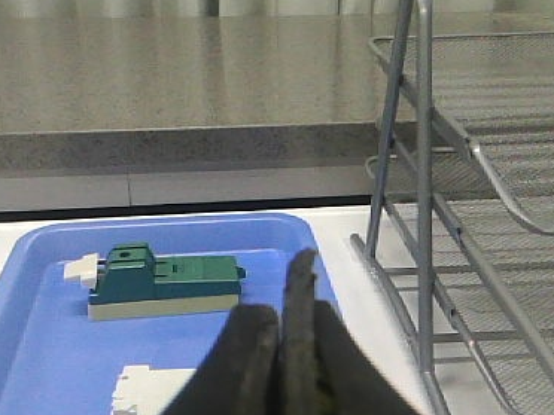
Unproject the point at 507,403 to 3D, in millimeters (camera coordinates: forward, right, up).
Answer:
(424, 132, -112)

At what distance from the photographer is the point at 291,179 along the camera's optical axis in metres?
0.78

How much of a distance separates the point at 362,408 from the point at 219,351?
26 millimetres

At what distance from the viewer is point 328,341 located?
102 mm

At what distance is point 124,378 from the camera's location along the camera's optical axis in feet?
1.52

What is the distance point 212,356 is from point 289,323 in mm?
18

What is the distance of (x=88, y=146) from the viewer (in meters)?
0.73

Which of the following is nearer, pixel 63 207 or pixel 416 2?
pixel 416 2

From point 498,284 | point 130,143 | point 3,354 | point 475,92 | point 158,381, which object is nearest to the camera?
point 498,284

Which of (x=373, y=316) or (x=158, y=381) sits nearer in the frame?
(x=158, y=381)

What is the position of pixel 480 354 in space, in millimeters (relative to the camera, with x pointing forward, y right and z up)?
(441, 121, -88)

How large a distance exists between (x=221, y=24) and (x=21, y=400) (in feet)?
2.73

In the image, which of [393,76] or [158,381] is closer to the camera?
[158,381]

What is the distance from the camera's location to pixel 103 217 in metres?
0.78

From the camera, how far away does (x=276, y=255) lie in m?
0.69

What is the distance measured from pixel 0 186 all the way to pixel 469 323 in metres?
0.48

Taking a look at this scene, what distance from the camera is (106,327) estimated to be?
579 millimetres

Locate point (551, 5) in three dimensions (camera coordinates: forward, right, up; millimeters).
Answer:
(1314, 497, 367)

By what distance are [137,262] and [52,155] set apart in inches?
8.56

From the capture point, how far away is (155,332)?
0.57 metres

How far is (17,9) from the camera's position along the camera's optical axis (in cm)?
121.8

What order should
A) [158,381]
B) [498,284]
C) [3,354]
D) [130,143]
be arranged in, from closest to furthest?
[498,284]
[158,381]
[3,354]
[130,143]

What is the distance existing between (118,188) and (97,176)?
25 millimetres
